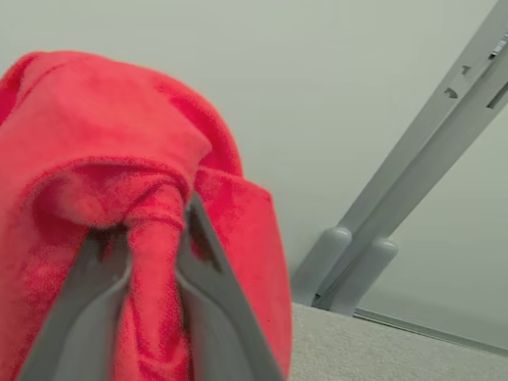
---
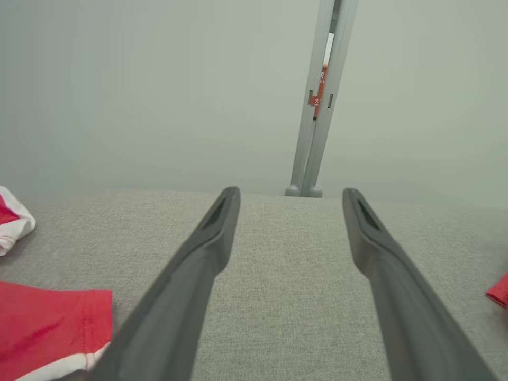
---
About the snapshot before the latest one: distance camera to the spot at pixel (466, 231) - 28 inches
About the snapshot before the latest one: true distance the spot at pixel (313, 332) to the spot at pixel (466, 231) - 16 inches
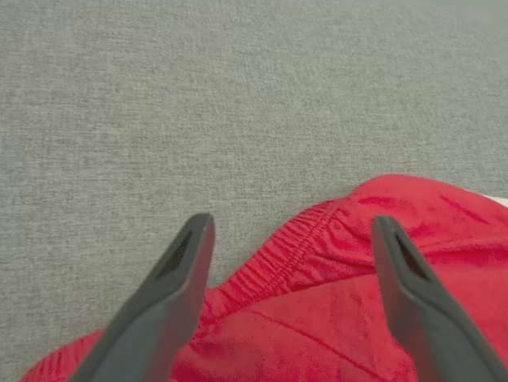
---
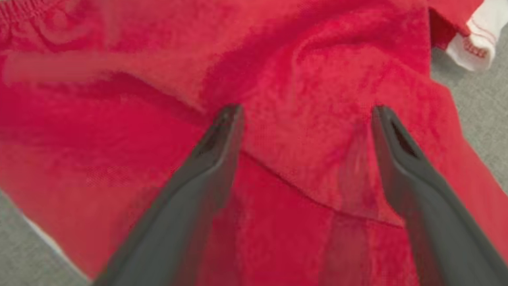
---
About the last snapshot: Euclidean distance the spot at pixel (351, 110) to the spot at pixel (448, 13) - 2 inches
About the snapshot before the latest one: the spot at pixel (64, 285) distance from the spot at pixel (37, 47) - 5 inches
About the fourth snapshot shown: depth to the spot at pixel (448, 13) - 4 inches
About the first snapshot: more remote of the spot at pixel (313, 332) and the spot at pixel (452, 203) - the spot at pixel (452, 203)
